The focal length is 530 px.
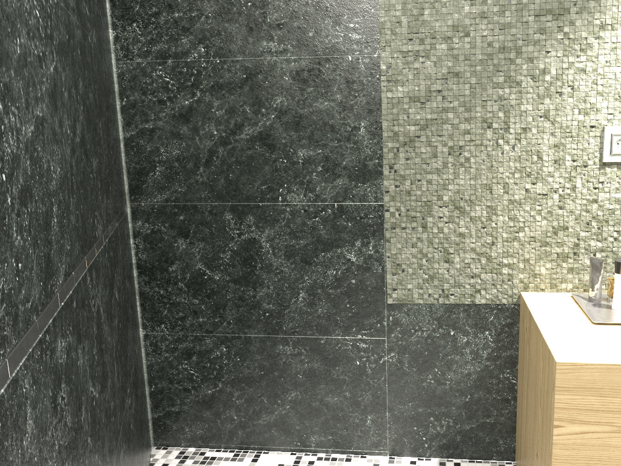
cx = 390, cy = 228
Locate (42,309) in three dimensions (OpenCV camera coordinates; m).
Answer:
(-0.53, 0.12, 0.81)

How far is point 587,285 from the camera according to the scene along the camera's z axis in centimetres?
202

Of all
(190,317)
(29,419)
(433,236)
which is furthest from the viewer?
(190,317)

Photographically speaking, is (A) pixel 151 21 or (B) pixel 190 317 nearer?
(A) pixel 151 21

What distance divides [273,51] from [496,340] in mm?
1405

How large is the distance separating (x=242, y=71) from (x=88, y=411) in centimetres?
134

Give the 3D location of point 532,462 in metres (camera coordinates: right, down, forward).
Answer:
(0.48, 0.78, 1.78)

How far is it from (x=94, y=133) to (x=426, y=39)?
1.13m

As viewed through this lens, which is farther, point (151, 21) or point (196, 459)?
point (196, 459)

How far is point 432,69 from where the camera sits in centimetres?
194

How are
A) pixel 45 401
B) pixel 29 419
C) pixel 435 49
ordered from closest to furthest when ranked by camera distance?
pixel 29 419 < pixel 45 401 < pixel 435 49

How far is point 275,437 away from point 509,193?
4.65 ft

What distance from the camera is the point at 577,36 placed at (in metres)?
1.88

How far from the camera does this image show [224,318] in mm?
2190

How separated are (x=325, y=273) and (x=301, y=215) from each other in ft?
0.82

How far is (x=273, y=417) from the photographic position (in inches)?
88.6

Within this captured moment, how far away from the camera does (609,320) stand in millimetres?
1724

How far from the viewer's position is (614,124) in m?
1.91

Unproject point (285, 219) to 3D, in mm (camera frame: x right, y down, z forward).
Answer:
(-413, -36, 2092)

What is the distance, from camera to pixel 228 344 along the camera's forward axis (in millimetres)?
2209

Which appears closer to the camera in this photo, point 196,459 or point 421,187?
point 421,187

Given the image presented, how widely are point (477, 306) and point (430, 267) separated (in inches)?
9.5

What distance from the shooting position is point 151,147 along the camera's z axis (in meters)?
2.09
